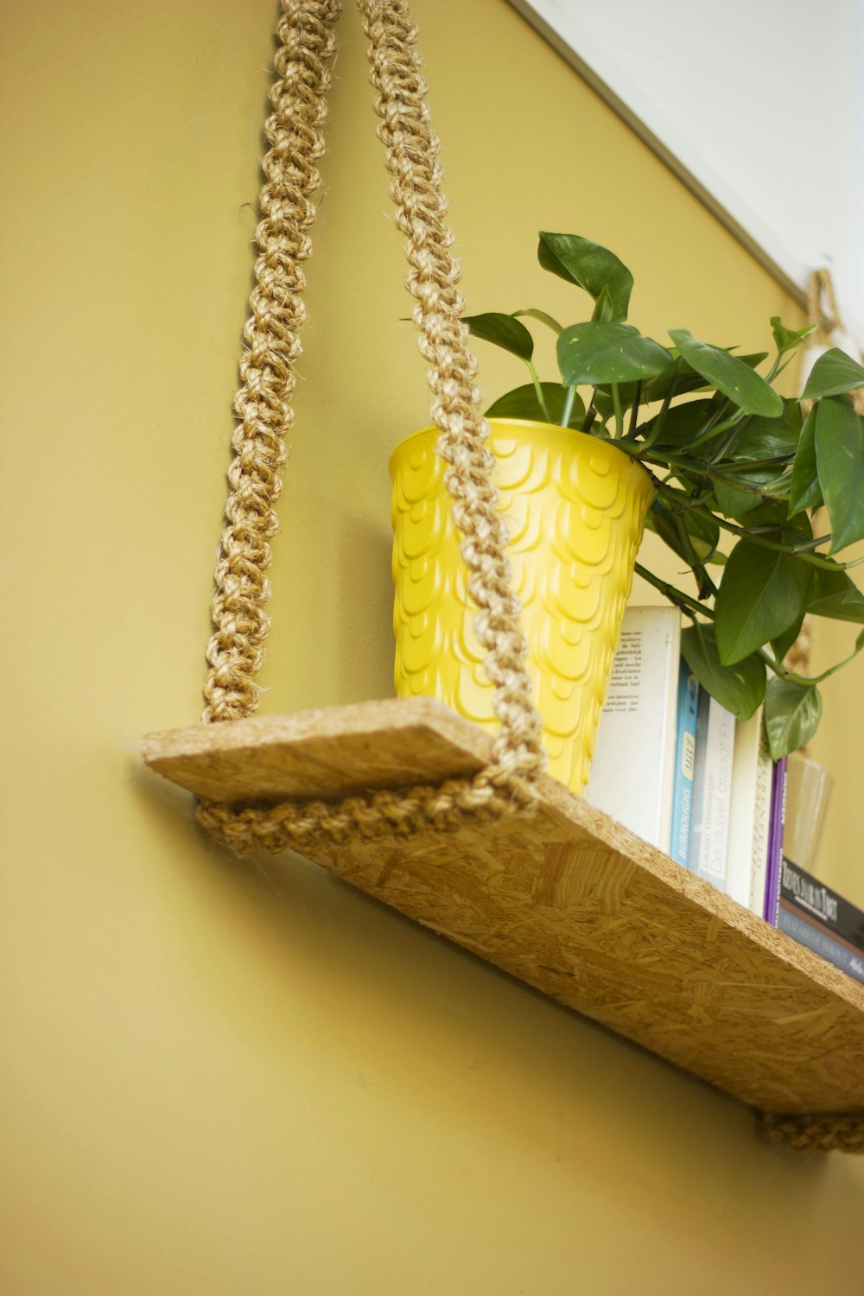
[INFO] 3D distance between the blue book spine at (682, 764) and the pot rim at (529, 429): 0.9 feet
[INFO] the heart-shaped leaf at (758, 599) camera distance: 4.2 feet
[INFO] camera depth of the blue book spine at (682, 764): 4.2 feet
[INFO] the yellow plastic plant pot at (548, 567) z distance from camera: 3.9 feet
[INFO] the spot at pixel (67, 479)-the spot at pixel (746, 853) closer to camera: the spot at pixel (67, 479)
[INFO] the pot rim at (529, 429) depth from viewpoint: 3.9 feet
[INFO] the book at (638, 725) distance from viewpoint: 4.2 feet
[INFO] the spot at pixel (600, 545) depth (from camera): 4.0 feet
